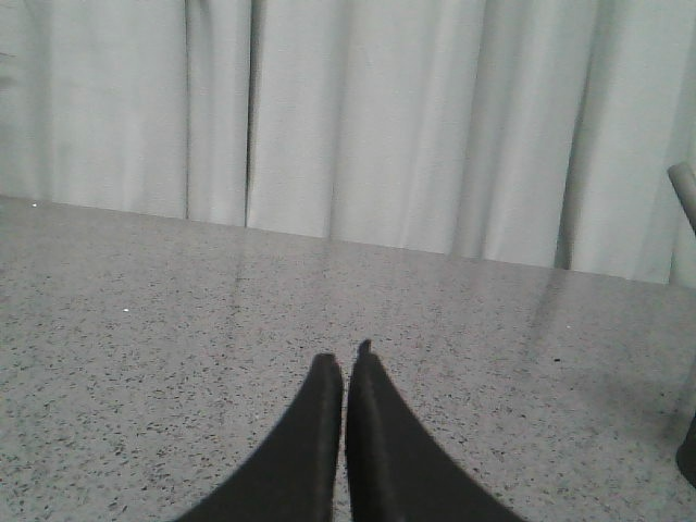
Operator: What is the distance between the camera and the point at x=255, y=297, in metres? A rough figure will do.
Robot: about 0.46 metres
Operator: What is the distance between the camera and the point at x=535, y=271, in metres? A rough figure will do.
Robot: about 0.66 metres
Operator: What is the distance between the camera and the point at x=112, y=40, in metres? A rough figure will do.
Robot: about 0.62 metres
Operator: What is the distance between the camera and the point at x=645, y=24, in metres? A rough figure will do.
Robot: about 0.61 metres
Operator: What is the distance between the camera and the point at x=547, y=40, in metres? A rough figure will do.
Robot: about 0.60 metres
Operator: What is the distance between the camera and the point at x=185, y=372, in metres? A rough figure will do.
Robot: about 0.33 metres
